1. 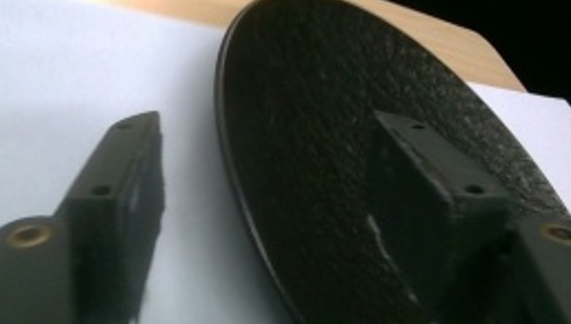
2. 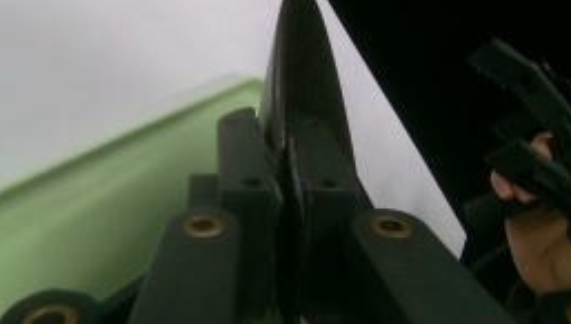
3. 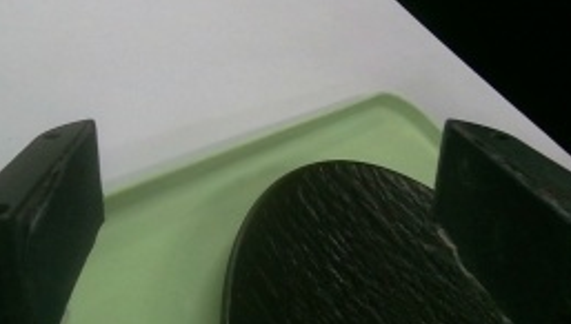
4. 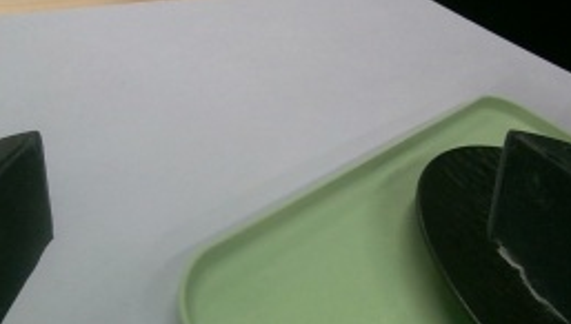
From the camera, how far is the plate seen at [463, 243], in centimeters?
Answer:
26.6 centimeters
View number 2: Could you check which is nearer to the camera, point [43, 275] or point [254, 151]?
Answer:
point [254, 151]
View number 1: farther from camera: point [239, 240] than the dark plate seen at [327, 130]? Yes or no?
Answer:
no
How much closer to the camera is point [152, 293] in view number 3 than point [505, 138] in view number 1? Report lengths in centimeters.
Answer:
10.7 centimeters
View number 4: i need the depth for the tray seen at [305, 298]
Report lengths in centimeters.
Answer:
22.6 centimeters
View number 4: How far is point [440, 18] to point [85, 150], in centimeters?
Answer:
51.8 centimeters
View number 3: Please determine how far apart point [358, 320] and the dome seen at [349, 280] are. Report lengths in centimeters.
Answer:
1.6 centimeters
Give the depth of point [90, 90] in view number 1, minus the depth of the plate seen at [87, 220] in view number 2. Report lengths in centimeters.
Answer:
-6.9 centimeters
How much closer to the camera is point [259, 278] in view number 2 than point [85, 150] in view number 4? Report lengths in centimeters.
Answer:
16.7 centimeters
